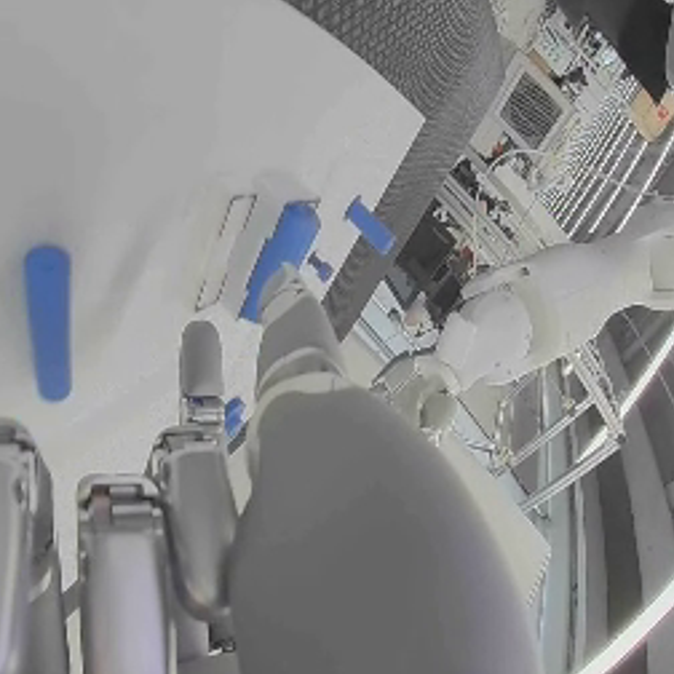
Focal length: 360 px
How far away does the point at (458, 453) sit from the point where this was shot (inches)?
51 in
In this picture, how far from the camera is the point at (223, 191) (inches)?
6 in
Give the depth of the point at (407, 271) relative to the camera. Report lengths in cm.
190 cm
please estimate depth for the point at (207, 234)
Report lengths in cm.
16 cm
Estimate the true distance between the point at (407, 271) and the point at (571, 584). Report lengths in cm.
221 cm
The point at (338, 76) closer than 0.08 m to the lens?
no
